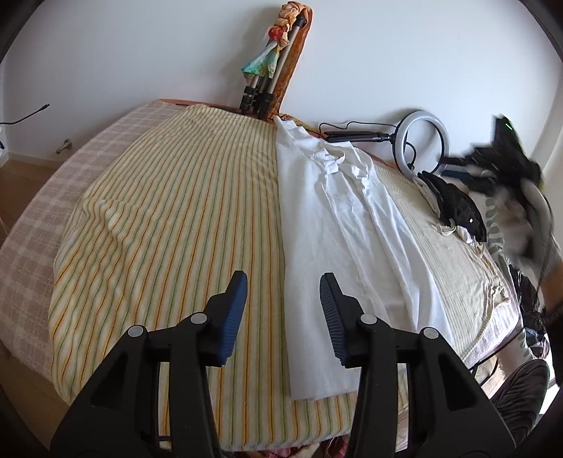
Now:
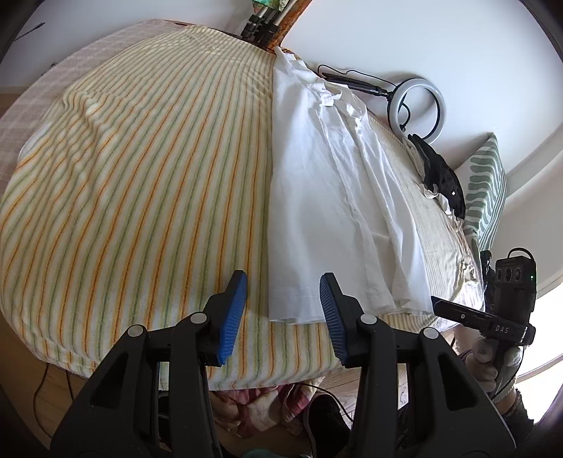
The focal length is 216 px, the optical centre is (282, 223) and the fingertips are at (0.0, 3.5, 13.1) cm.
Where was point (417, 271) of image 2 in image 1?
[437, 323]
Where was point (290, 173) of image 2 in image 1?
[302, 268]
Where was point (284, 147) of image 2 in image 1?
[293, 239]
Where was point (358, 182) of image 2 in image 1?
[370, 252]
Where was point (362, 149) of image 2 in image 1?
[372, 212]
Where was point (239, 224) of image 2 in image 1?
[260, 325]
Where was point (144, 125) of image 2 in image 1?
[164, 237]
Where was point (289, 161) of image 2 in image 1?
[299, 255]
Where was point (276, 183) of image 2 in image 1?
[289, 281]
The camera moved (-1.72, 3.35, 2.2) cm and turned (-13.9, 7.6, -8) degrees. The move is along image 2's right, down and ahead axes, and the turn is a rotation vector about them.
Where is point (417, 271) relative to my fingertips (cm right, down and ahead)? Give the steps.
Match in image 1: (437, 323)
Lens distortion: too large to triangulate
Depth by eye ~ 20.9 cm
Right of the camera ~ 15.5 cm
Down from the camera ~ 5.5 cm
From the fingertips = (right, down, depth) - fingertips = (15.5, 5.5, 20.9) - (0.0, 3.5, 13.1) = (15.5, 2.0, 7.8) cm
Would closing now pinch that exact spot? no
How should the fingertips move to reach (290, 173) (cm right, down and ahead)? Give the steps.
Match in image 1: (302, 268)
Lens distortion: small
Corrected for the turn = (302, 268) rotated by (13.9, -7.6, 8) degrees = (270, 215)
Shift in y = 215 - 173 = 42 px
Pixels from centre = 215 - 223 = -8 px
Depth = (focal length * move down - pixels from centre * move ahead) / shift = (216 * 3.35 - (-8) * 2.2) / 42 = (723.6 - (-17.6)) / 42 = 741.2 / 42 = 17.6 cm
Right of the camera = (x - centre x) * depth / focal length = (290 - 282) * 17.6 / 216 = 0.7 cm
Down from the camera = (y - centre y) * depth / focal length = (173 - 223) * 17.6 / 216 = -4.1 cm
From the fingertips = (right, down, depth) - fingertips = (0.7, -4.1, 17.6) - (0.0, 3.5, 13.1) = (0.7, -7.6, 4.5) cm
Would closing now pinch that exact spot? no
